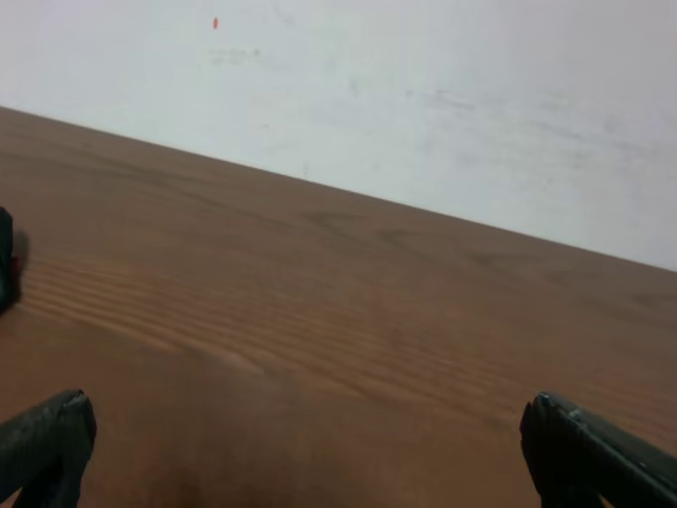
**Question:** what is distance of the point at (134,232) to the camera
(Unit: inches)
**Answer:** about 17 inches

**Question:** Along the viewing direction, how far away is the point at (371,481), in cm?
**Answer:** about 27 centimeters

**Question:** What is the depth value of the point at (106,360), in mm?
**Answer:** about 300 millimeters

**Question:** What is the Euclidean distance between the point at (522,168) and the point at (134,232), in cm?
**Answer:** about 47 centimeters

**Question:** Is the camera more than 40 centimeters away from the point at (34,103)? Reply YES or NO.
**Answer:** YES

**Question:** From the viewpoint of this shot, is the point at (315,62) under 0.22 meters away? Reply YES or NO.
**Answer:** NO

